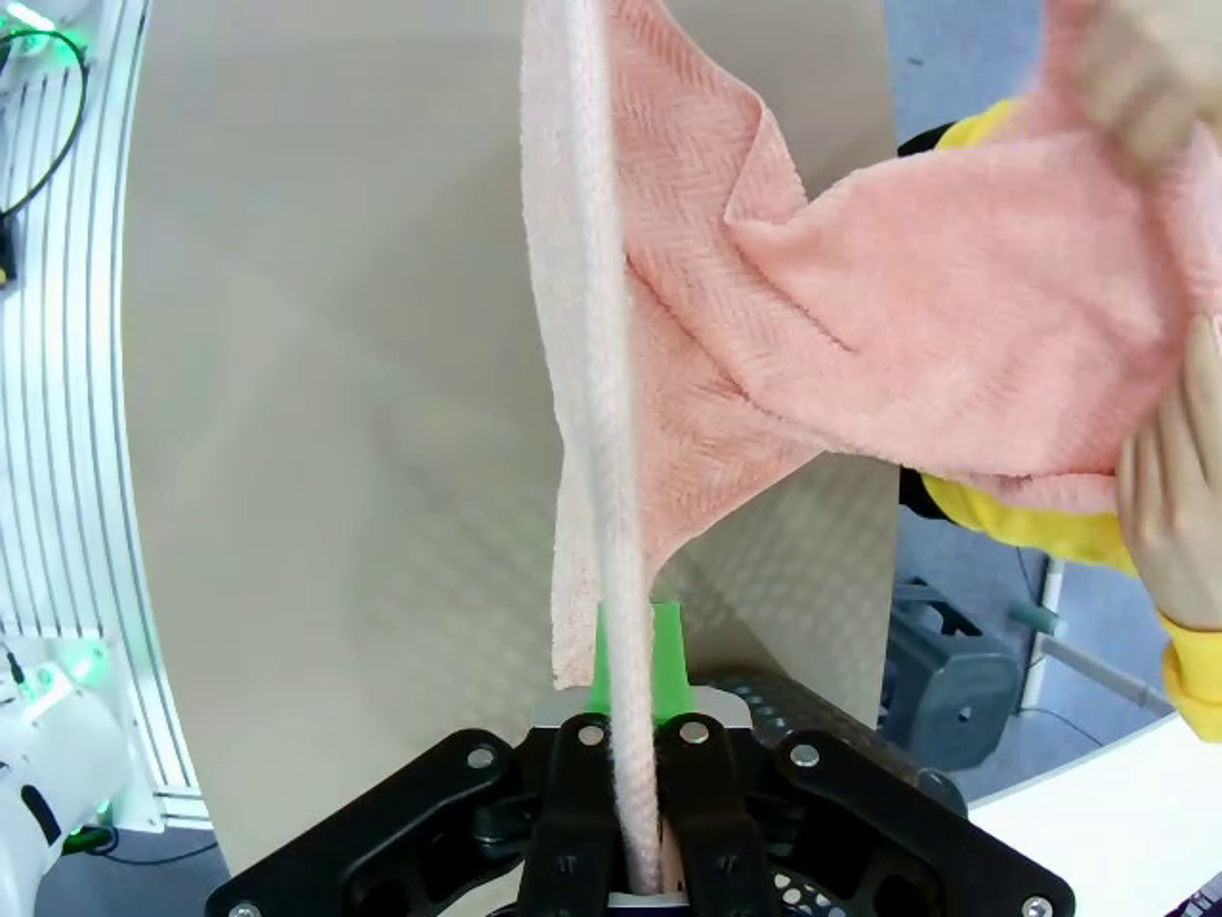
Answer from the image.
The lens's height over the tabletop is 47.4cm.
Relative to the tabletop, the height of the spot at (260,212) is 0.0cm.
